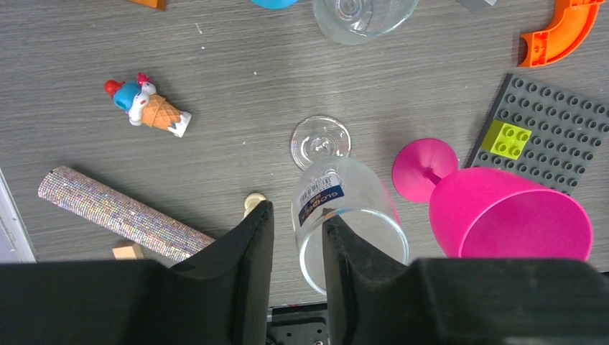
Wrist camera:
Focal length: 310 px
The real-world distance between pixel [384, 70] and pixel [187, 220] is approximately 275mm.
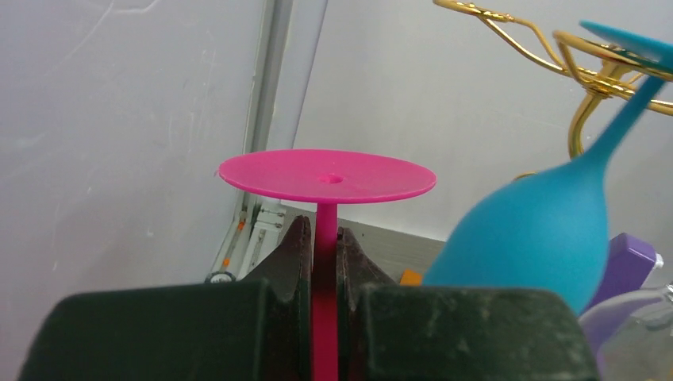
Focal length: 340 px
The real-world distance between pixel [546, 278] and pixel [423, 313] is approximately 160mm.
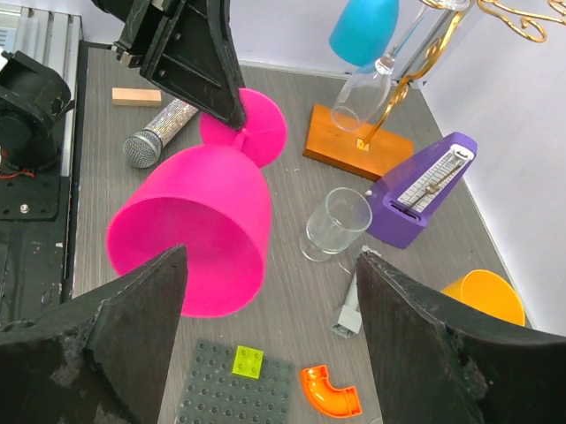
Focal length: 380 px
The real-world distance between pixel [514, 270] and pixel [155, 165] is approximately 660mm.
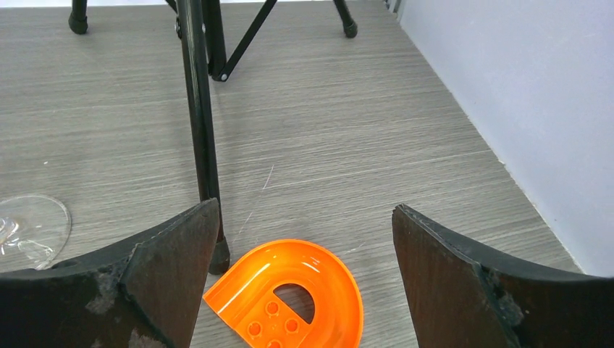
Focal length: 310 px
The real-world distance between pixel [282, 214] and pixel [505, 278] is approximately 207mm.
